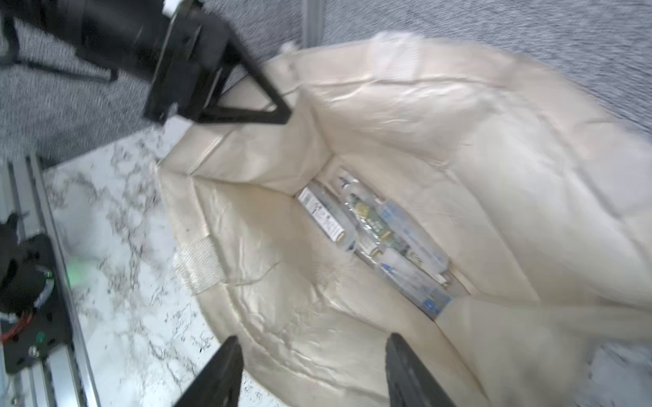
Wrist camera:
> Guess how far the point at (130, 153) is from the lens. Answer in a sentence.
The point at (130, 153) appears at a camera distance of 554 mm.
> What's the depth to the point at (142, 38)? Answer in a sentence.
The point at (142, 38) is at a depth of 176 mm.
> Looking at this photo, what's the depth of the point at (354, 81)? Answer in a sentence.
From where the picture was taken, the point at (354, 81) is about 232 mm away.
